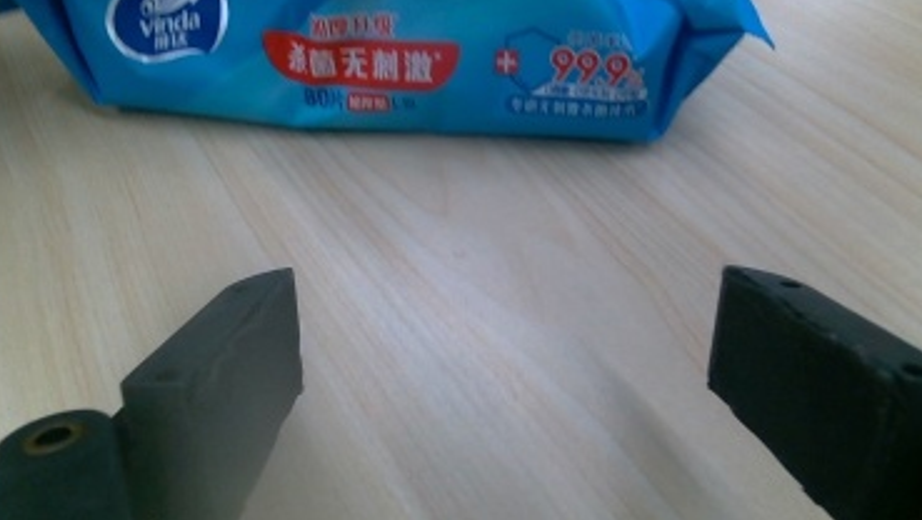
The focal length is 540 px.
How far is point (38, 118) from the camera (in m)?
0.184
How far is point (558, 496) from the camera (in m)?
0.113
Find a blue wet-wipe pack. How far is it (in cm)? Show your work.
Location: (565, 51)
Edge pixels: (58, 53), (725, 53)
Size in the image = 725 - 58 = 667 px
Real size ≈ 20.1 cm
Depth = focal length · real size / size in the image = 540 · 20.1 / 667 = 16.3 cm
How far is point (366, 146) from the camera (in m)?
0.173
